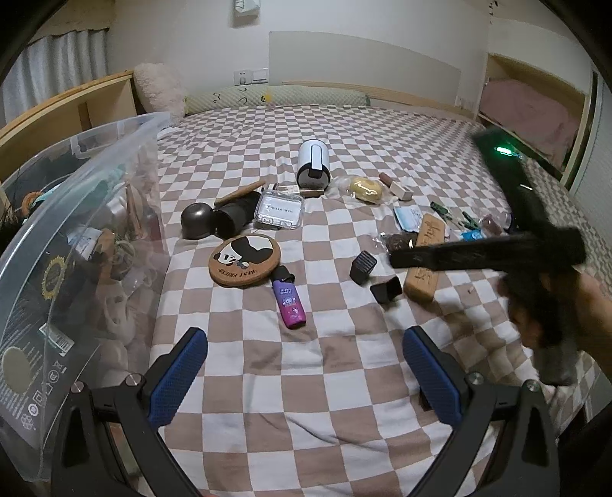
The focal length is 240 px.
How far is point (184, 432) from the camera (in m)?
0.15
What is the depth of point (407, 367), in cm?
20.7
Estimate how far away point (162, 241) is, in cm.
27.6
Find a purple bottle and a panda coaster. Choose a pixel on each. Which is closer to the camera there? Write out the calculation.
Purple bottle: at (292, 311), depth ≈ 24.5 cm
Panda coaster: at (243, 259), depth ≈ 29.6 cm
Depths: 24.5 < 29.6
Closer: purple bottle
